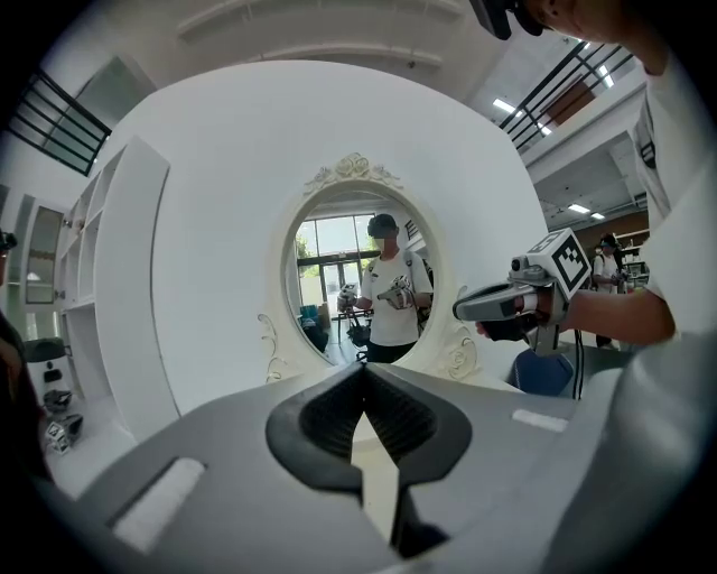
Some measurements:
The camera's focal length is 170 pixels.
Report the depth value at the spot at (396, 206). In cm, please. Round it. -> 51
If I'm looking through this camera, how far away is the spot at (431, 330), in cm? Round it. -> 49
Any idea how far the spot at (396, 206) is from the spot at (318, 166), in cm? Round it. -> 27
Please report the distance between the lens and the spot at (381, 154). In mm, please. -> 475
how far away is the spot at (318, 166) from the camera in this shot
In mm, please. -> 445
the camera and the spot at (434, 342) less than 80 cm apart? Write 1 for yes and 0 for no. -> 1
